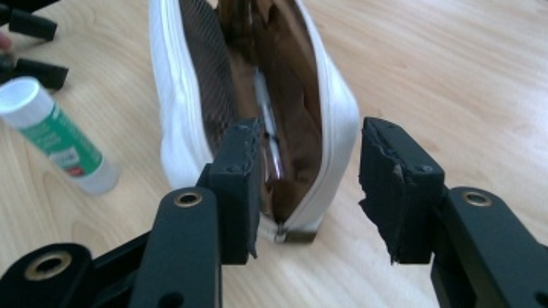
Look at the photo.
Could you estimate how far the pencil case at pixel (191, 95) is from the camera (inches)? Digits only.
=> 6
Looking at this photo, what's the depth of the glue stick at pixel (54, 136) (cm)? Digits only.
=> 19
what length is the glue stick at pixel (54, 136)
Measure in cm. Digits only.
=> 10
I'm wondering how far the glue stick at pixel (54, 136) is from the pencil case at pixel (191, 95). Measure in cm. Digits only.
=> 10
